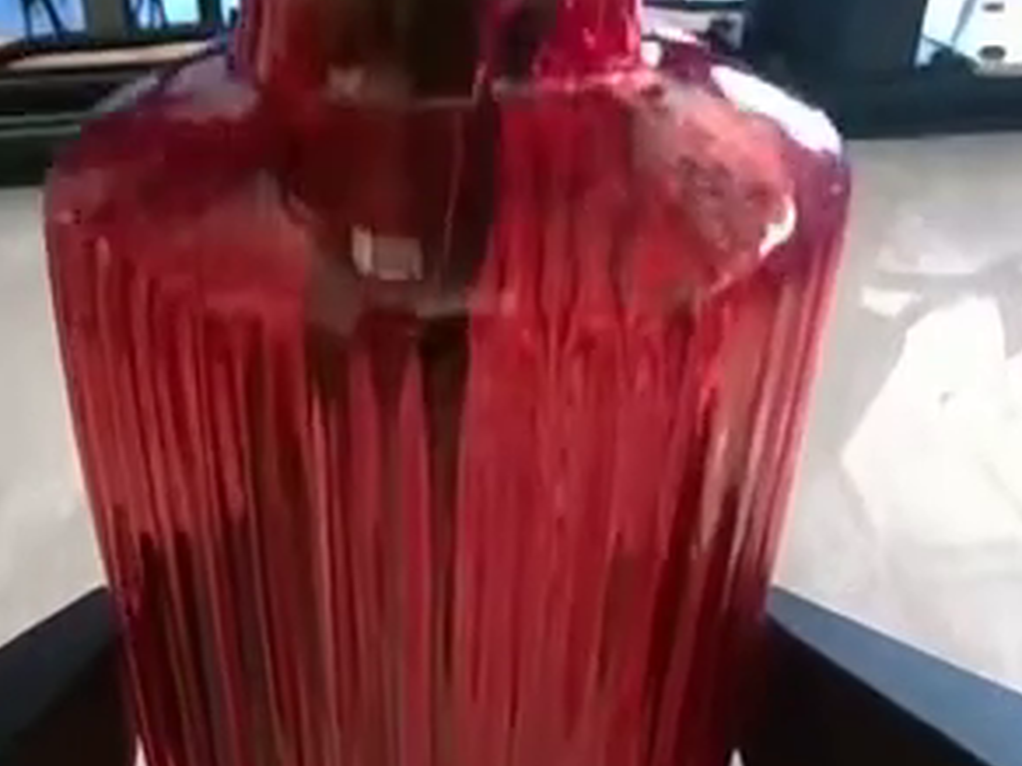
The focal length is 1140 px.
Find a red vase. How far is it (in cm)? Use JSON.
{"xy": [446, 533], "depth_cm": 6.9}
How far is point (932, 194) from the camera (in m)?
0.332
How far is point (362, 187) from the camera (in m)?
0.064
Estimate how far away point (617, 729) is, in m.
0.080
